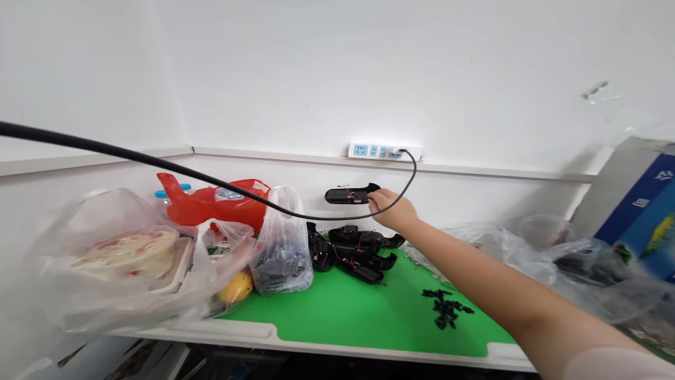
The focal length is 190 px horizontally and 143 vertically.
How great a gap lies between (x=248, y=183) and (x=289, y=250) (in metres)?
0.311

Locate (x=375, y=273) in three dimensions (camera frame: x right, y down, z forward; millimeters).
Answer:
(89, 261, 440)

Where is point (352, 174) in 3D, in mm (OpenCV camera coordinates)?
(43, -57, 565)

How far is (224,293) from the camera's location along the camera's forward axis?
0.356 m

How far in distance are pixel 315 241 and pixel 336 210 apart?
0.141m

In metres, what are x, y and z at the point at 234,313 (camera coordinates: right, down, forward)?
(-0.195, 0.308, 0.351)

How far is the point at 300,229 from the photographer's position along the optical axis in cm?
42.0

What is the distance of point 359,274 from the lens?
444mm

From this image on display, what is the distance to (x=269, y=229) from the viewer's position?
408 millimetres

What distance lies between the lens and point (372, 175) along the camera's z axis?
55.6 centimetres

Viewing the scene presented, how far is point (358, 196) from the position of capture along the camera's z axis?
48.3 centimetres

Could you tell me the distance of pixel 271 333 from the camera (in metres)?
0.322

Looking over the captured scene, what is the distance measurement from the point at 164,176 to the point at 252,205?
0.606ft

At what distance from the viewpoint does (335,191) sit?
49.3cm

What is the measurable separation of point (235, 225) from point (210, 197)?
0.181 metres

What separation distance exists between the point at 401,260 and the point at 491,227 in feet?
0.930

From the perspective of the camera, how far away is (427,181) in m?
0.611
